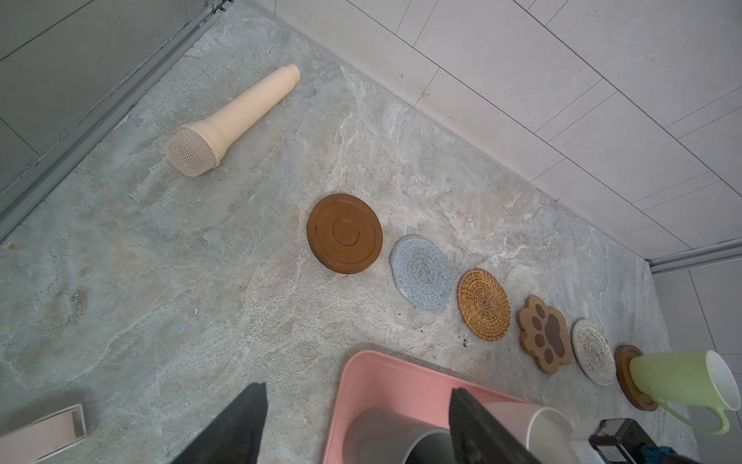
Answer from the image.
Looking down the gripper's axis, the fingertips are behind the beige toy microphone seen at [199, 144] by 238 mm.
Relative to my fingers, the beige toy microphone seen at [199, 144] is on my left.
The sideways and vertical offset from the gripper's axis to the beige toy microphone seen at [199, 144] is 176 mm left and 50 mm up.
